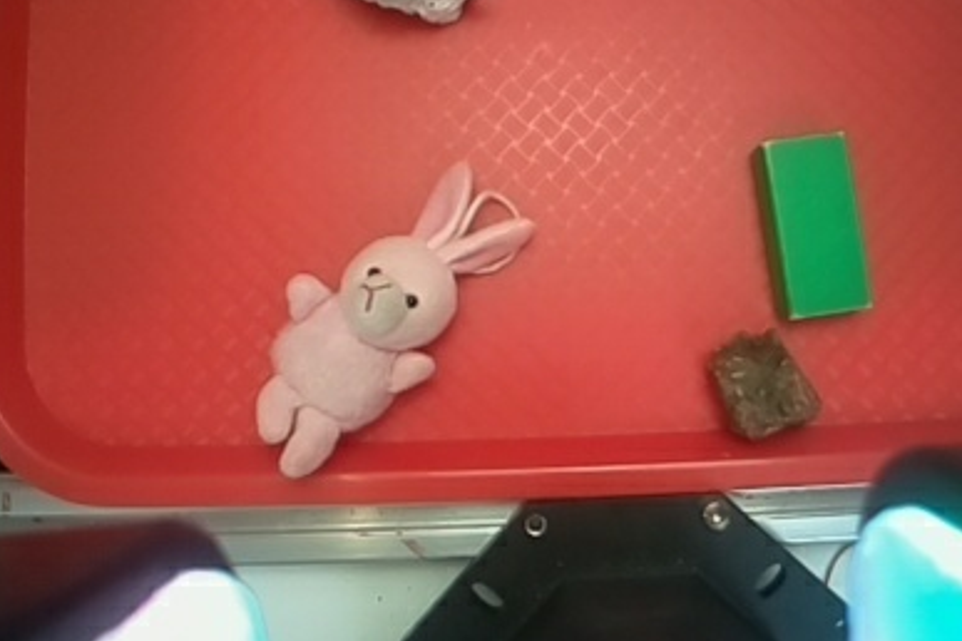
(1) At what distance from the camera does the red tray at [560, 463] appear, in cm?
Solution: 27.4 centimetres
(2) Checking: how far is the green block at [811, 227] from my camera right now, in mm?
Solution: 278 millimetres
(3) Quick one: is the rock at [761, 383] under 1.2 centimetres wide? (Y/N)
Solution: N
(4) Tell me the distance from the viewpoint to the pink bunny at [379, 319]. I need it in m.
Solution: 0.256 metres
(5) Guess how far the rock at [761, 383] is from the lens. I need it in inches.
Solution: 10.4 inches
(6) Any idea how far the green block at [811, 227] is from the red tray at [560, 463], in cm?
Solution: 11.6 centimetres
